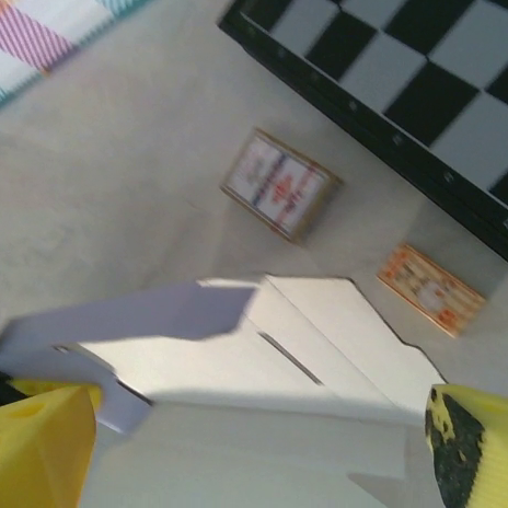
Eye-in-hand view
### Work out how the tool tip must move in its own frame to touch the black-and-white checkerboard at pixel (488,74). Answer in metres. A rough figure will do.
It's 0.13 m right, 0.05 m up and 0.18 m forward.

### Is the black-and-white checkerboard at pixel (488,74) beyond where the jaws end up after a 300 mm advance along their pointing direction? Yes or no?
no

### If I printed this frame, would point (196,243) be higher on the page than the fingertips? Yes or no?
Yes.

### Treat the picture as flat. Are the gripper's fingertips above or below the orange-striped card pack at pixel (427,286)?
The gripper's fingertips appear below the orange-striped card pack at pixel (427,286) in the picture.

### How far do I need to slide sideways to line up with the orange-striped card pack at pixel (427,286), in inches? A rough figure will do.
From here, 4 in right.

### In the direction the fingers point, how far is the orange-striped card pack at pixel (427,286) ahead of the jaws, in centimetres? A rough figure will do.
Approximately 15 cm.

